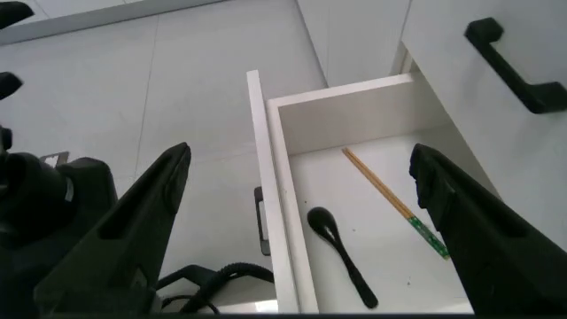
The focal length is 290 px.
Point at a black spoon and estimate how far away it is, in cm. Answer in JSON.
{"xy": [320, 216], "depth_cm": 46.6}
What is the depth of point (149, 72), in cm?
130.3
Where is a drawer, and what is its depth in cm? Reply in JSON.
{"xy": [378, 115], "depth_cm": 47.5}
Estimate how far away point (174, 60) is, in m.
1.316
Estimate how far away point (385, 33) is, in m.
0.470
